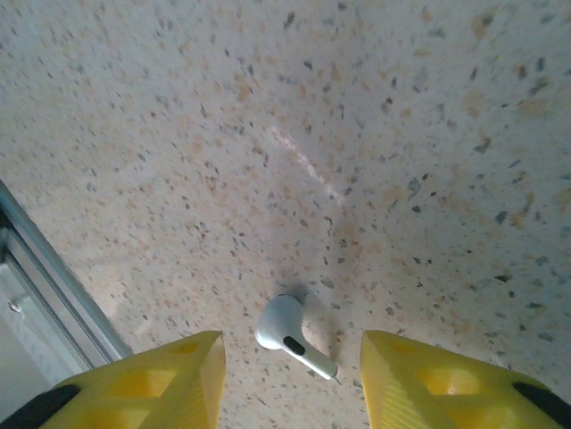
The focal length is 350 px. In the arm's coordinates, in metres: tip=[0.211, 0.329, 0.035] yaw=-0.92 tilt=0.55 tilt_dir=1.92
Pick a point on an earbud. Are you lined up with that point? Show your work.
Earbud: at (278, 331)
Spot straight below the gripper: (331, 304)
Error right in the image ≈ -0.011 m
Error up in the image ≈ -0.006 m
Image right, in the arm's axes = (cos(yaw), sin(yaw)) = (cos(-0.92), sin(-0.92)) = (0.606, -0.796)
Image up, in the arm's axes = (-sin(yaw), cos(yaw)) = (0.796, 0.606)
Move = error right · image right + error up · image up = -0.011 · (0.606, -0.796) + (-0.006) · (0.796, 0.606) = (-0.011, 0.005) m
New position = tip + move = (0.211, 0.329) + (-0.011, 0.005) = (0.200, 0.334) m
Length of the move = √((-0.011)² + 0.005²) = 0.012 m
Lined up (within 0.02 m)? 0.012 < 0.02, so yes
